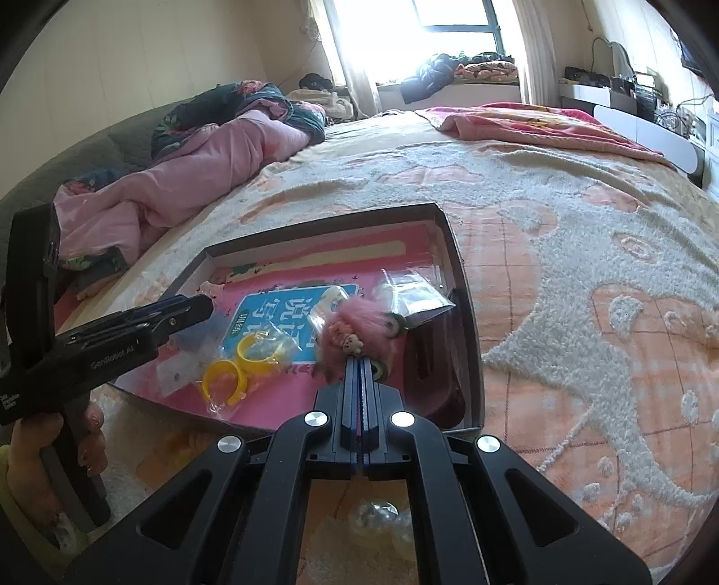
In this image, is the dark red case @ (x=431, y=365) over 6 cm away from the camera? Return a boolean. True
In this image, is the pink fluffy hair clip @ (x=359, y=330) over 5.6 cm away from the camera? Return a boolean. True
In this image, is the spot at pixel (x=491, y=387) over 19 cm away from the camera? Return a boolean. False
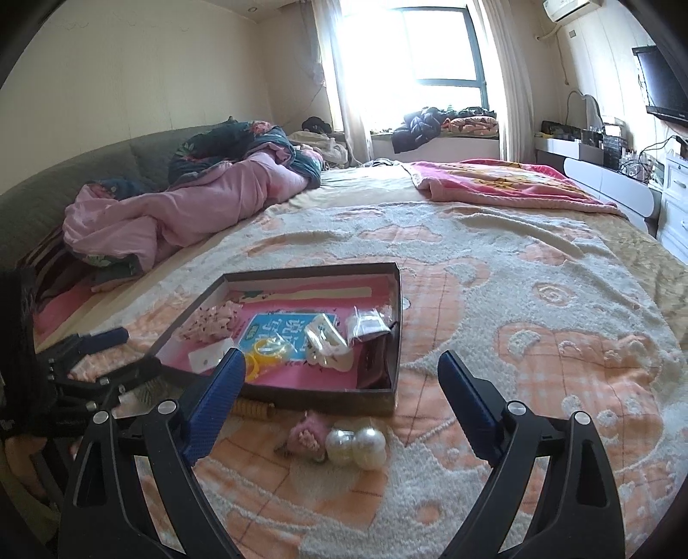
In this image, is the spot at pixel (x=449, y=126) over 130 cm away from the camera? Return a boolean. True
In this image, is the spot at pixel (x=370, y=206) over 180 cm away from the camera? Return a boolean. False
In this image, is the pearl hair bobble @ (x=355, y=445) over 36 cm away from the camera? Return a boolean. False
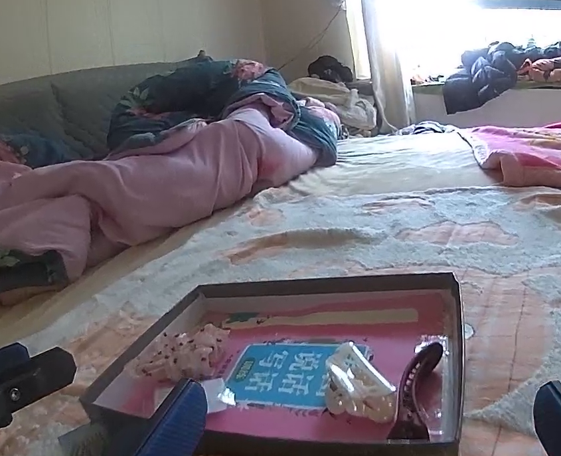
In this image, is the spot at pixel (x=316, y=448) over 50 cm away from the camera? Return a boolean. False
In this image, is the spot at pixel (x=74, y=70) over 100 cm away from the camera? Return a boolean. True
In this image, is the spot at pixel (x=433, y=167) over 50 cm away from the camera? Return a boolean. True
